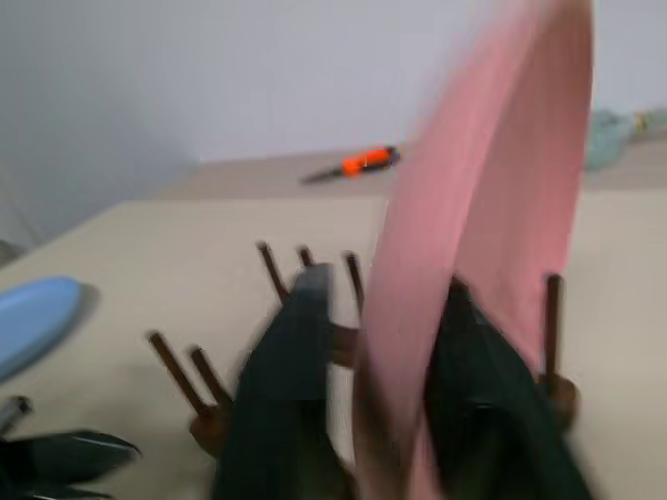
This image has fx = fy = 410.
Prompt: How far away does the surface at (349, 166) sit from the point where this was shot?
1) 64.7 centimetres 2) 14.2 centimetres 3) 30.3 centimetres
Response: 1

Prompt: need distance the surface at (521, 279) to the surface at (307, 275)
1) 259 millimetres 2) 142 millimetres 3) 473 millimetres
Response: 2

